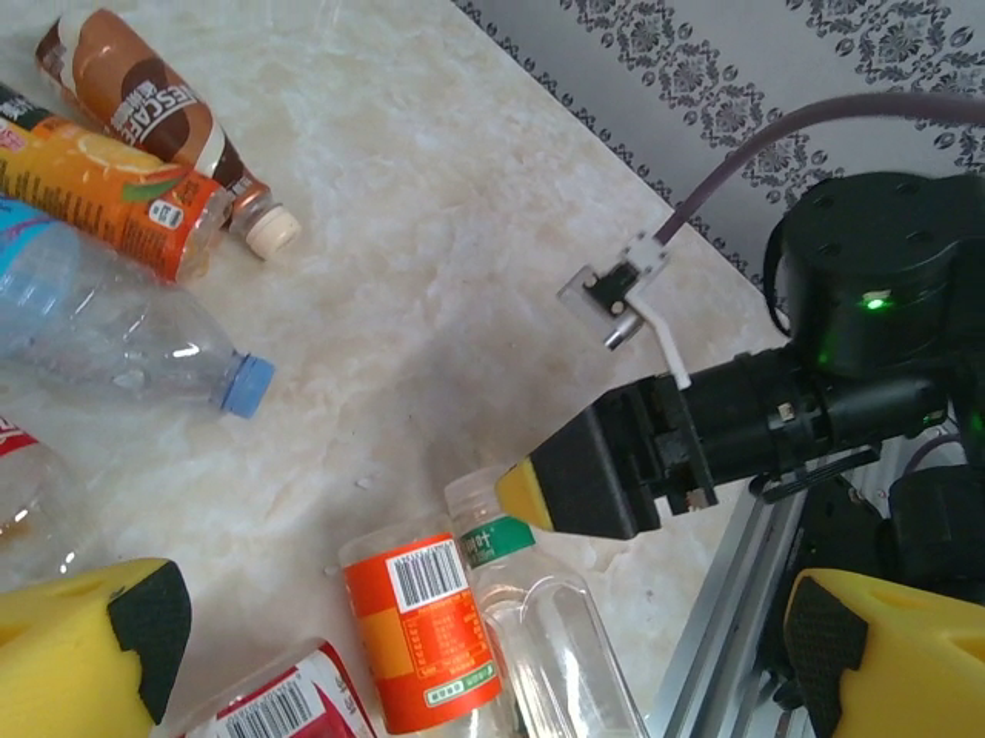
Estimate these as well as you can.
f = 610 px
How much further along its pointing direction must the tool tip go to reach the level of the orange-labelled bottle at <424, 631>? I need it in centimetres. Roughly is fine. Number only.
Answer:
12
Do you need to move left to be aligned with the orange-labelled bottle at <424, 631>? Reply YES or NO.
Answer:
YES.
